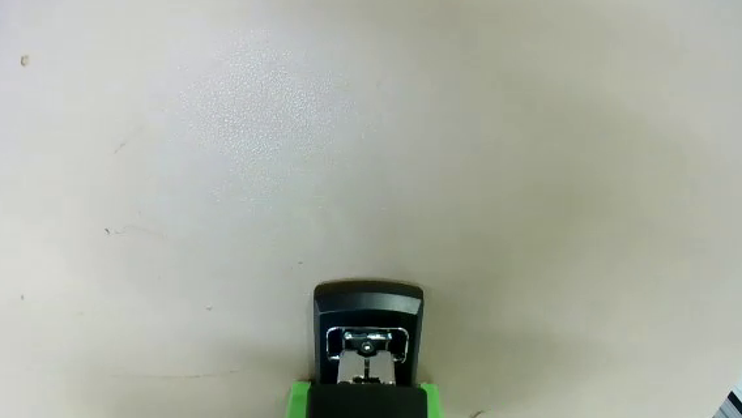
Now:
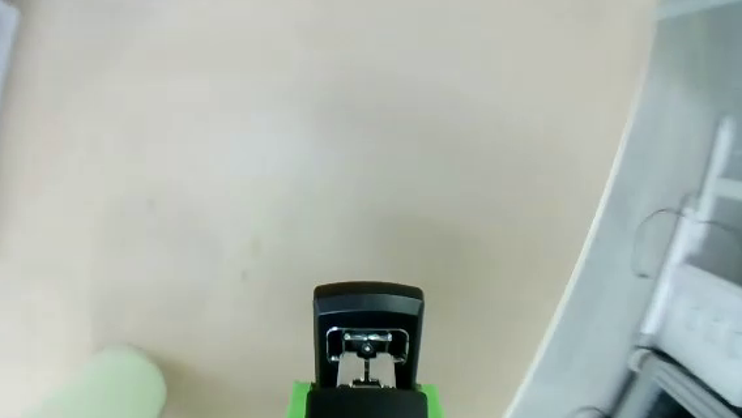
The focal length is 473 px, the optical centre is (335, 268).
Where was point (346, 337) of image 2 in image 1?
moved
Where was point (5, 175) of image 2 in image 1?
out of view
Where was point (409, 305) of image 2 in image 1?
moved
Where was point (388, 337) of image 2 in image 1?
moved
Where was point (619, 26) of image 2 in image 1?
out of view
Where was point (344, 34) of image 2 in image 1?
[264, 330]
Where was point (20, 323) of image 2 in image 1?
out of view
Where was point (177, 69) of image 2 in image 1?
[21, 361]
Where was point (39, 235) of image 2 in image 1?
out of view
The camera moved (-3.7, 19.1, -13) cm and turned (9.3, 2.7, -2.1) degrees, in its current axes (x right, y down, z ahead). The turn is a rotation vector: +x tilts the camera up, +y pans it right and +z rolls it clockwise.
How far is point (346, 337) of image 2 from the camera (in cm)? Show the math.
Match in image 1: it moved, so can't triangulate
Depth by eye ≈ 13.0 cm
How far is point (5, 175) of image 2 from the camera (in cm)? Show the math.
Match in image 1: out of view, so can't triangulate
Depth by eye ≈ 30.0 cm
